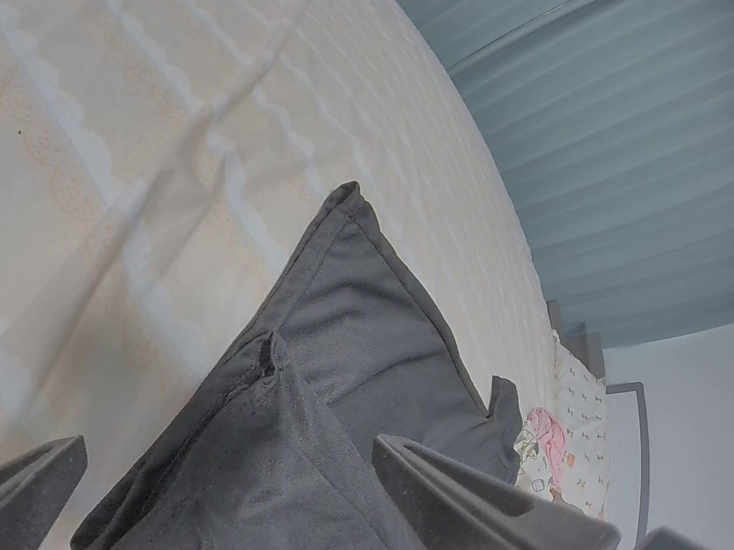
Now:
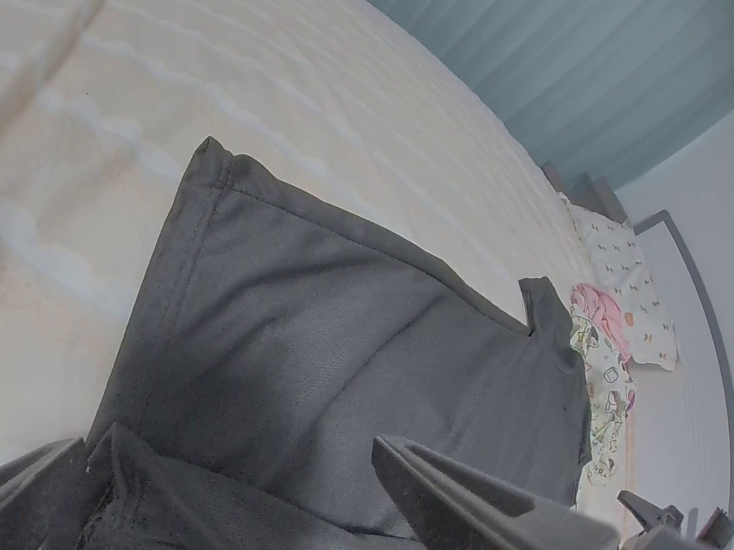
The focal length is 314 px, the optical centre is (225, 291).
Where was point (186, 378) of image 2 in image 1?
[304, 322]
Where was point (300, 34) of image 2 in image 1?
[410, 118]
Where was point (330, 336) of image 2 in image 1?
[378, 338]
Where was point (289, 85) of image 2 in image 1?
[395, 159]
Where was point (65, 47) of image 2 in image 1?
[269, 57]
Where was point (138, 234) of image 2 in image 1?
[296, 222]
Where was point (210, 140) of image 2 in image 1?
[355, 184]
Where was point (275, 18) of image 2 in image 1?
[398, 96]
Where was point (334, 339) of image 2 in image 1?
[379, 341]
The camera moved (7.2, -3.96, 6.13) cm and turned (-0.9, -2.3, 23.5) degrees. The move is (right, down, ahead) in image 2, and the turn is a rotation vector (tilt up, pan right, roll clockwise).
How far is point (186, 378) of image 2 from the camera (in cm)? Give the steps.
Match in image 1: (304, 322)
Lens distortion: small
Without the rotation = (304, 322) rotated by (0.9, 2.3, -23.5) degrees = (322, 281)
Parallax in x = 322 - 186 = 136 px
Pixels from centre = 322 - 225 = 97 px
Depth = (focal length · move right - pixels from centre · move ahead) / parallax = (314 · 7.2 - 97 · 6.13) / 136 = (2260.8 - 594.61) / 136 = 1666.19 / 136 = 12.3 cm
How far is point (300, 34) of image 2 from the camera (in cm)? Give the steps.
Match in image 1: (410, 118)
Lens distortion: too large to triangulate
Estimated depth ≈ 31.5 cm
